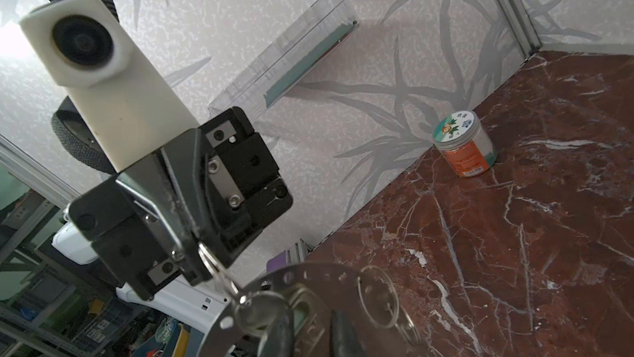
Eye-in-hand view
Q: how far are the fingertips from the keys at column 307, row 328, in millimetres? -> 3 millimetres
